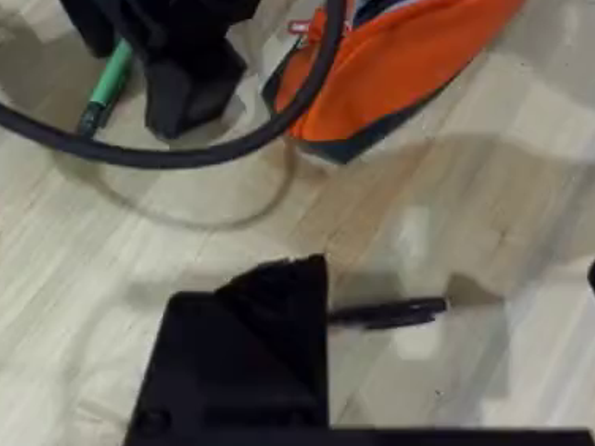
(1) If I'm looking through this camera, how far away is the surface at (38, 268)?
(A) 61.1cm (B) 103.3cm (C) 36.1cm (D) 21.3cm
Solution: (C) 36.1cm
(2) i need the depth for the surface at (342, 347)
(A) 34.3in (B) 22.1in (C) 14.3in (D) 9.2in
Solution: (C) 14.3in
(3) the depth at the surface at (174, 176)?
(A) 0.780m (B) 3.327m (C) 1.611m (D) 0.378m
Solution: (D) 0.378m
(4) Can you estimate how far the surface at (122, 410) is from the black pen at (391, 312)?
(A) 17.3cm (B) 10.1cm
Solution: (A) 17.3cm
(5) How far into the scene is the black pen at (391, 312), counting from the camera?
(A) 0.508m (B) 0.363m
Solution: (B) 0.363m
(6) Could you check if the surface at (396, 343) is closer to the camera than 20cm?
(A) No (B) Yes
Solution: (A) No
